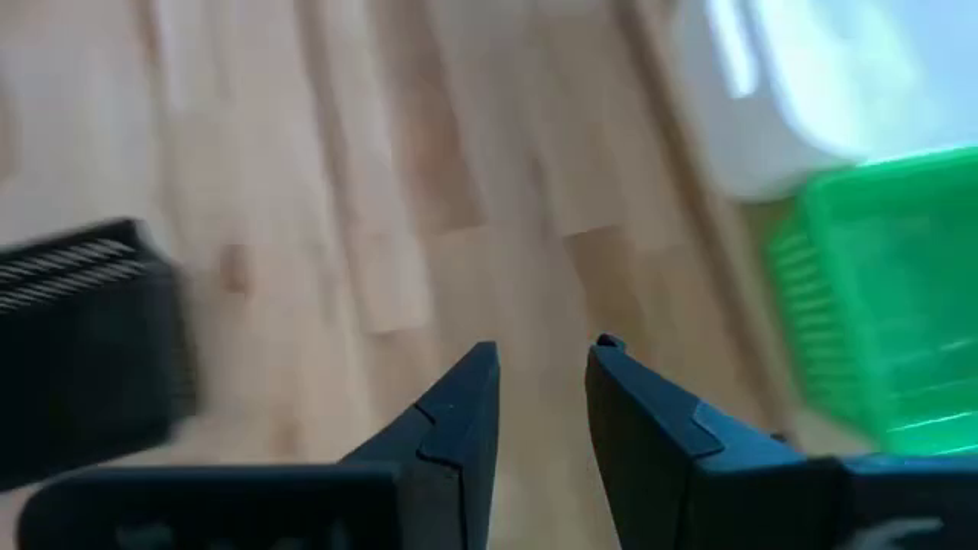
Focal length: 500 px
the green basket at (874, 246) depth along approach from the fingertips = 0.15 metres
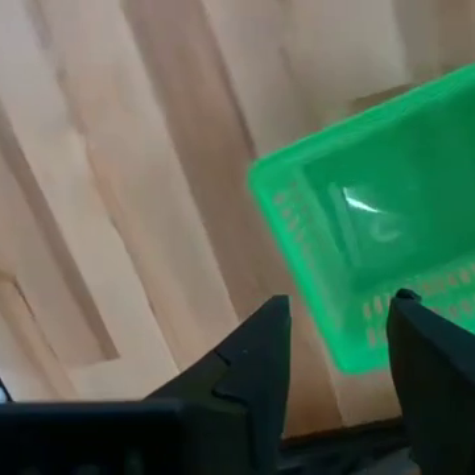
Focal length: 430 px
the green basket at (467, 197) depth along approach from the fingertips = 0.13 metres
